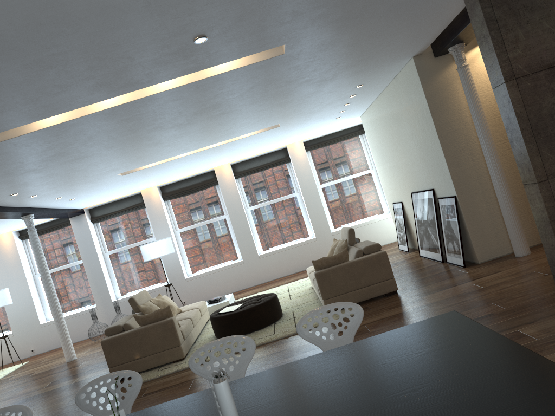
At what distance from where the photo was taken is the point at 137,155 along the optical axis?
7440 mm

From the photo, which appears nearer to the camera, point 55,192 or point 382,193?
point 55,192

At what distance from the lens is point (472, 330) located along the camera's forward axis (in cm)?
212

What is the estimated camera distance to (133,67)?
3974 millimetres

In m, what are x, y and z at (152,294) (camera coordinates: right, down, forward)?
(-3.00, 2.07, 11.52)

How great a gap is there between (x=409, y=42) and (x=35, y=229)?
24.6 ft

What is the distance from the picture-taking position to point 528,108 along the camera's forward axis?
180 inches

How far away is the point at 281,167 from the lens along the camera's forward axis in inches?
471

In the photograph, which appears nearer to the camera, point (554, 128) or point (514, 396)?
point (514, 396)

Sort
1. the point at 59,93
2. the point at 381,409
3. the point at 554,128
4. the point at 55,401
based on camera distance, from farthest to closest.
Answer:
the point at 55,401, the point at 554,128, the point at 59,93, the point at 381,409

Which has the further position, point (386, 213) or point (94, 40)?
point (386, 213)

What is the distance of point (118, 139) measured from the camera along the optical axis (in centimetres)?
612

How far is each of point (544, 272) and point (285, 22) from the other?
382cm

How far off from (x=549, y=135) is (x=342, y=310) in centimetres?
320

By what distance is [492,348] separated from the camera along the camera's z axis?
1856 mm

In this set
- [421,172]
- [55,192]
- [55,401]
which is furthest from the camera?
[55,192]

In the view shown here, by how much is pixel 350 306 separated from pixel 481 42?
10.8 ft

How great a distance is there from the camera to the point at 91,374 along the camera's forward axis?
24.2 feet

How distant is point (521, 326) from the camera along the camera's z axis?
3947 millimetres

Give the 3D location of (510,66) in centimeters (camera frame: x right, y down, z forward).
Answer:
(222, -135, 458)

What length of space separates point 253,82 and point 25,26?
9.52 feet

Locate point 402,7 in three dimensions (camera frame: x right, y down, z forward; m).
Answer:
(1.19, -1.90, 4.57)

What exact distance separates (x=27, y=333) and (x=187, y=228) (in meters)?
4.53
